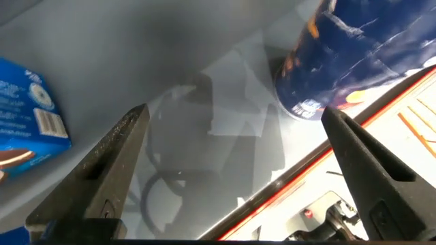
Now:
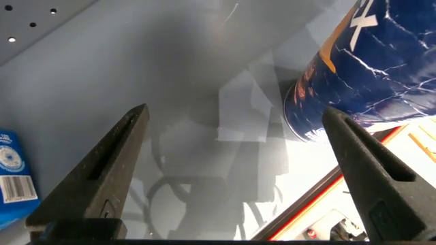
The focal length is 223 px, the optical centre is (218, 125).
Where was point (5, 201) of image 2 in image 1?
[41, 132]
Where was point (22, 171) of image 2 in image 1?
[52, 110]
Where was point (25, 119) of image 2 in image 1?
[52, 63]
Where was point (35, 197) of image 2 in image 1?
[66, 136]
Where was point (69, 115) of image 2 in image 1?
[97, 60]
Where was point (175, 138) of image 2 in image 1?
[203, 86]
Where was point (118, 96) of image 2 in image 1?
[147, 44]
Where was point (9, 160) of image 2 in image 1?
[42, 97]
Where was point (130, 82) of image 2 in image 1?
[158, 31]
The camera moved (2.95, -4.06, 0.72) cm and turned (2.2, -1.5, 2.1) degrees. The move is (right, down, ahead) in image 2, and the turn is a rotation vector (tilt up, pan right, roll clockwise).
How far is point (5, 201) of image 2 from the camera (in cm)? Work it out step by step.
In image 1: (41, 132)
Lens distortion: small
With the camera's turn undone = (41, 132) rotated by (-2.2, 1.5, -2.1) degrees = (50, 147)
Shift in y = 147 - 201 = -54 px
Pixels from centre = 147 - 125 = 22 px
Depth = (focal length × move down - pixels from centre × move ahead) / shift = (223 × (-4.06) - 22 × 0.72) / (-54) = (-905.38 - 15.84) / (-54) = -921.22 / (-54) = 17.1 cm
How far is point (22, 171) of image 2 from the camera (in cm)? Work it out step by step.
In image 1: (52, 110)
Lens distortion: small
With the camera's turn undone = (52, 110) rotated by (-2.2, 1.5, -2.1) degrees = (61, 125)
Shift in y = 125 - 171 = -46 px
Pixels from centre = 125 - 125 = 0 px
Depth = (focal length × move down - pixels from centre × move ahead) / shift = (223 × (-4.06) - 0 × 0.72) / (-46) = (-905.38 - 0) / (-46) = -905.38 / (-46) = 19.7 cm
